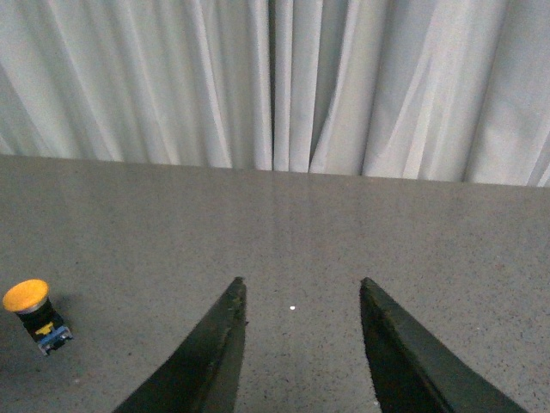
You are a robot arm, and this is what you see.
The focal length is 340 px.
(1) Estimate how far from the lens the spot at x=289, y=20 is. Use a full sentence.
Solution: The depth of the spot at x=289, y=20 is 516mm.
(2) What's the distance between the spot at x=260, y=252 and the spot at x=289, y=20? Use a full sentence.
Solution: The straight-line distance between the spot at x=260, y=252 and the spot at x=289, y=20 is 352mm.
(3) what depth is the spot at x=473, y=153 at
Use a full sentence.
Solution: The spot at x=473, y=153 has a depth from the camera of 603mm.
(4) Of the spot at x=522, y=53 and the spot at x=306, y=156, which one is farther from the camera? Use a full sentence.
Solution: Depth comparison of the spot at x=306, y=156 and the spot at x=522, y=53: the farther is the spot at x=306, y=156.
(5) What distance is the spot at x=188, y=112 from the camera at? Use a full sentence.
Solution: The spot at x=188, y=112 appears at a camera distance of 684mm.
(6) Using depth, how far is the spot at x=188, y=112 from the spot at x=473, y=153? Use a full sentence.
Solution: The spot at x=188, y=112 and the spot at x=473, y=153 sit about 541mm from each other.
